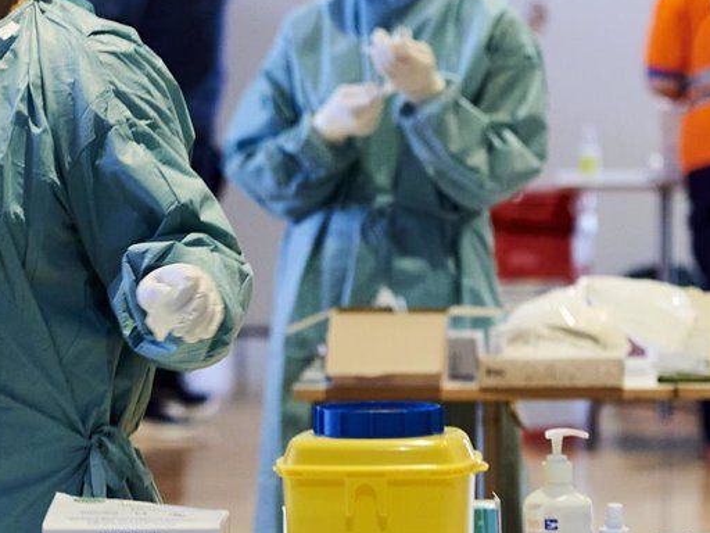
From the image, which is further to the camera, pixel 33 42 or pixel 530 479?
pixel 530 479

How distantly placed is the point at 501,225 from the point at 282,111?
341 inches

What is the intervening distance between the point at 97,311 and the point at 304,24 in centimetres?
295

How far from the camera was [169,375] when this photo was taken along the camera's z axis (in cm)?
1619

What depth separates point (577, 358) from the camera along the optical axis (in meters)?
6.72

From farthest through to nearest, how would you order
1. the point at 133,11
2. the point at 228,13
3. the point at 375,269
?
the point at 228,13 > the point at 133,11 > the point at 375,269

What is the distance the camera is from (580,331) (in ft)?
22.4

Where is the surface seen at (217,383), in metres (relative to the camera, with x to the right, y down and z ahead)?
(-0.57, 0.49, 17.87)

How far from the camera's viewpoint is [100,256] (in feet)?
16.1

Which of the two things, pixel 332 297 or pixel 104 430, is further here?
pixel 332 297

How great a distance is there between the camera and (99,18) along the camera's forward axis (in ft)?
17.3

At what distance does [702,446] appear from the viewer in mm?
14969

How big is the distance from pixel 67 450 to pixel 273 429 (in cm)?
279

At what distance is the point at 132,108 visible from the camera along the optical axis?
497cm

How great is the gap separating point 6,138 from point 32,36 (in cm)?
20

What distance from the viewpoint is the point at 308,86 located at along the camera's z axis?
783 cm

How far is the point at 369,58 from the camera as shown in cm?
769

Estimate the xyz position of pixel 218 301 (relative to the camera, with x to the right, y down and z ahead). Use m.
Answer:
(-0.15, 0.04, 4.59)

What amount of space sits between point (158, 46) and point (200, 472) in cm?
207

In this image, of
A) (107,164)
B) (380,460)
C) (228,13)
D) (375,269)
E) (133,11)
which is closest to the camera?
(380,460)

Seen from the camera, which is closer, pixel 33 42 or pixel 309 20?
pixel 33 42

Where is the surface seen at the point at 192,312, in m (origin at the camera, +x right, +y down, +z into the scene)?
(-0.17, 0.05, 4.53)

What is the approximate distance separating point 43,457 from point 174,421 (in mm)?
11064
